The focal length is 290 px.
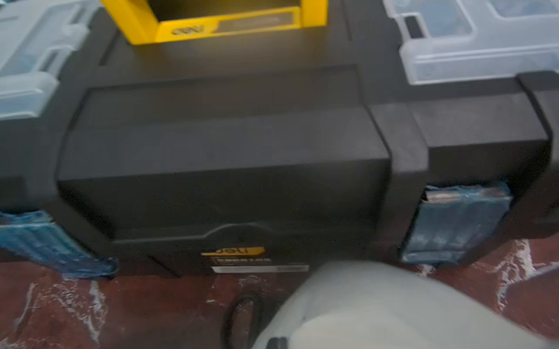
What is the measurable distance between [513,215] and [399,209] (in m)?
0.063

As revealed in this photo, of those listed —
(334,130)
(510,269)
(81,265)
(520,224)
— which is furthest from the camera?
(510,269)

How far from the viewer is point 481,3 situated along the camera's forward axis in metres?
0.166

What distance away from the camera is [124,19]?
17.1cm

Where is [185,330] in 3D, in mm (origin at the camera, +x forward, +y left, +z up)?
(262, 84, -132)

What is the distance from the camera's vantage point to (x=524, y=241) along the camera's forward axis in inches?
10.62

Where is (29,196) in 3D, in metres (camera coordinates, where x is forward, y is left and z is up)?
(0.155, 0.130, -0.011)

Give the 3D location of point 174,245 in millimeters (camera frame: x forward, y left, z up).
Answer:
(193, 69, -44)

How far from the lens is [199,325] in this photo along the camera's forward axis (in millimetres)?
263

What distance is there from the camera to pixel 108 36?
192 mm

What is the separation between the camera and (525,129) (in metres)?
0.129

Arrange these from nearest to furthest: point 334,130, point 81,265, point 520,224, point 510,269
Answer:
point 334,130 < point 520,224 < point 81,265 < point 510,269

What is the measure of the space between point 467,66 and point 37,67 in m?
0.238

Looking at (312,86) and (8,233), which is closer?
(312,86)

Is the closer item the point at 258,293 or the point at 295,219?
the point at 295,219

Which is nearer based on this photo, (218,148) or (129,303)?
(218,148)

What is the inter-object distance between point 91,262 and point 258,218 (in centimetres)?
12.9

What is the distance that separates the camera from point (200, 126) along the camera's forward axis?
0.482 feet

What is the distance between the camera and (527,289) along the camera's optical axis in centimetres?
24.9

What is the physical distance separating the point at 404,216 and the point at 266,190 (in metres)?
0.076

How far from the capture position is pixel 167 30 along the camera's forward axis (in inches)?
7.52

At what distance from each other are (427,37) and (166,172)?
151 millimetres

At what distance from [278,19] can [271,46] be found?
0.024 m
